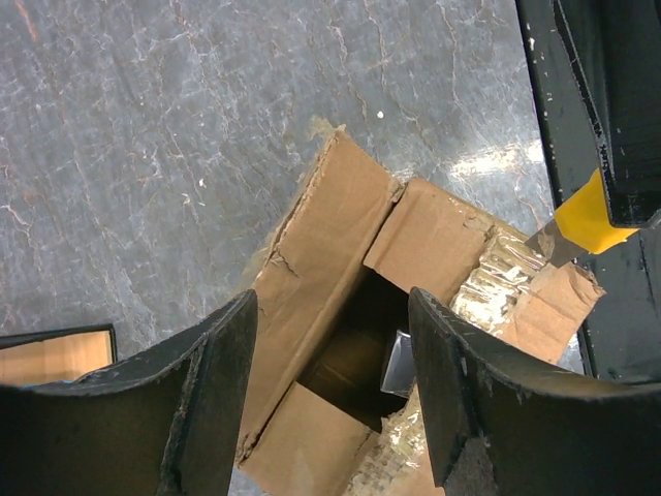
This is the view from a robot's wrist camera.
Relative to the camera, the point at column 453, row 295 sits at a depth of 19 cm.
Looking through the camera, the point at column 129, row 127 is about 45 cm away.
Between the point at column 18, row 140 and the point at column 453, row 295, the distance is 54 cm.
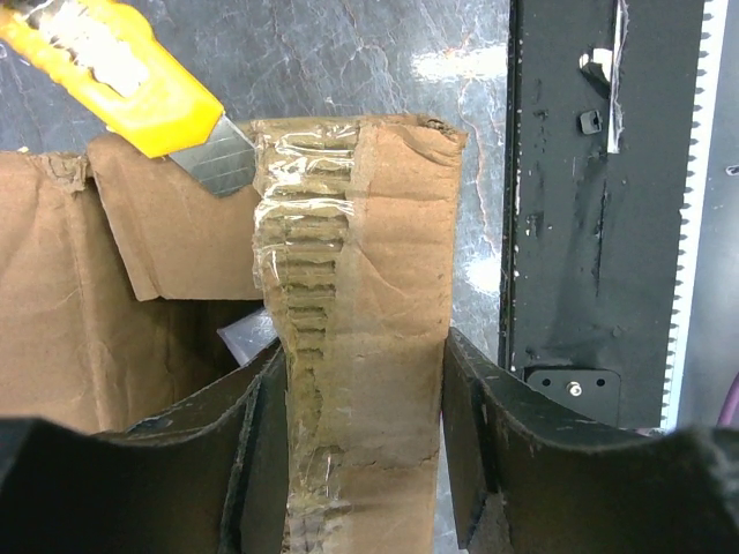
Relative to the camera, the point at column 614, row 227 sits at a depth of 32 cm.
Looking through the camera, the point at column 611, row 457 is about 4 cm away.
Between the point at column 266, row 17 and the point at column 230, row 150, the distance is 24 cm.
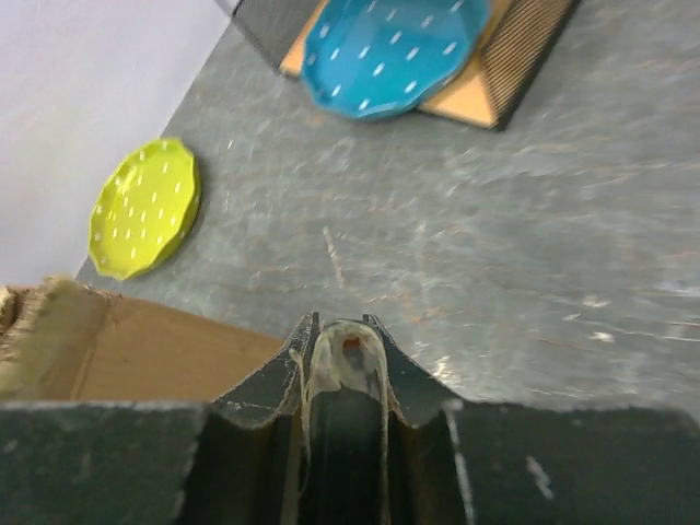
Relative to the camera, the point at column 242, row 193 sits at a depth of 50 cm.
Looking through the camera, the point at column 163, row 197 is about 55 cm away.
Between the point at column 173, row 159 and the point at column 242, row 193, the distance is 14 cm.
